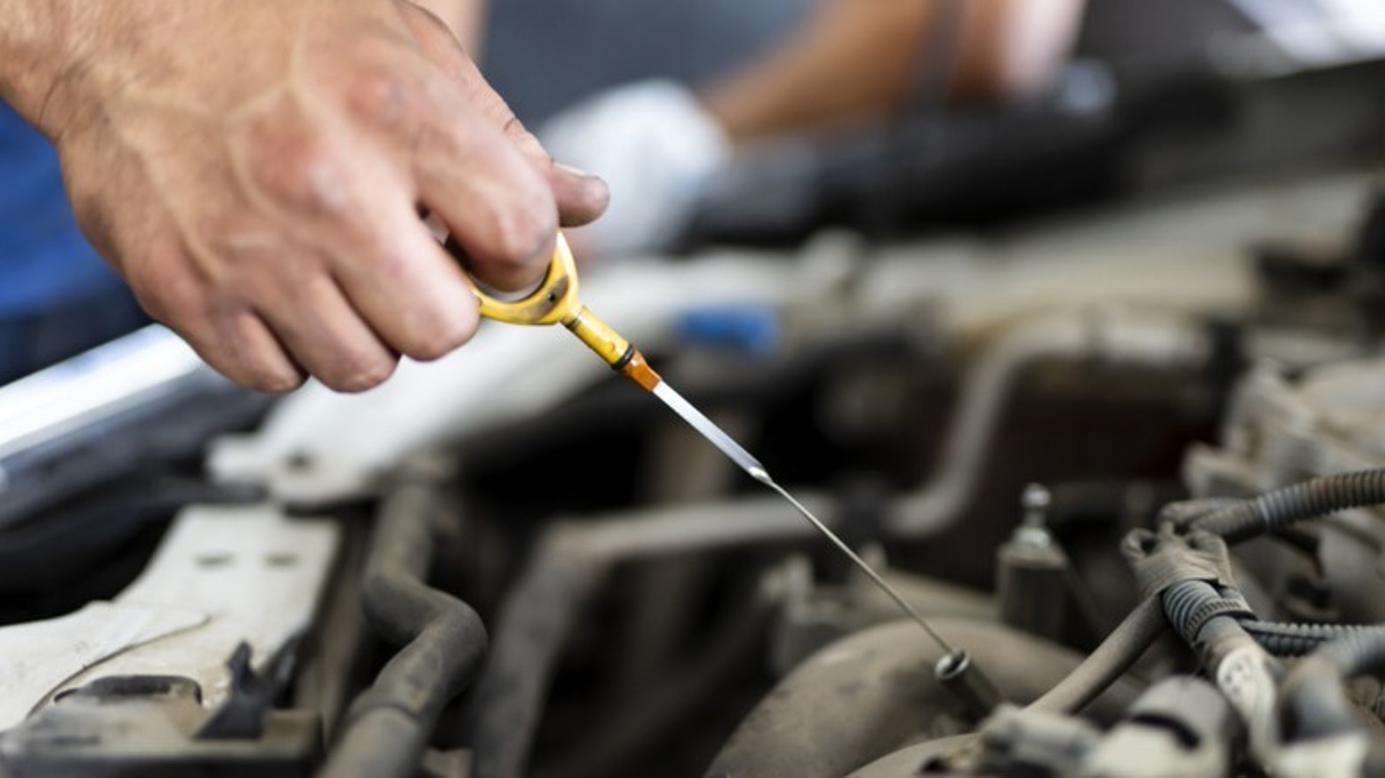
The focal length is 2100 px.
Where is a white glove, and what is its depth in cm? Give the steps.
Position in the image: (640, 160)
Opposite edges: (636, 253), (643, 82)
Size in the image = √((643 − 636)² + (253 − 82)²) = 171 px
Actual size ≈ 8.6 cm
Distance = focal length × actual size ÷ size in the image = 2100 × 8.6 ÷ 171 = 105.6 cm
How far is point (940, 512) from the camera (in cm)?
85.9
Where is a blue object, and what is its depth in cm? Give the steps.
Position in the image: (732, 327)
Opposite edges: (677, 324), (780, 329)
Size in the image = √((780 − 677)² + (329 − 324)²) = 103 px
Actual size ≈ 4.4 cm
Distance = focal length × actual size ÷ size in the image = 2100 × 4.4 ÷ 103 = 89.7 cm
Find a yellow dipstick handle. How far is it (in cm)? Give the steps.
Position in the image: (570, 317)
Opposite edges: (473, 283), (659, 379)
Size in the image = √((659 − 473)² + (379 − 283)²) = 209 px
Actual size ≈ 5.4 cm
Distance = focal length × actual size ÷ size in the image = 2100 × 5.4 ÷ 209 = 54.3 cm
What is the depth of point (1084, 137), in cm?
101.8
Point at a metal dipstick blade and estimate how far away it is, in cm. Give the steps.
Position in the image: (711, 430)
Opposite edges: (656, 386), (766, 476)
Size in the image = √((766 − 656)² + (476 − 386)²) = 142 px
Actual size ≈ 4.0 cm
Distance = focal length × actual size ÷ size in the image = 2100 × 4.0 ÷ 142 = 59.2 cm
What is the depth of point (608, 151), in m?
1.045
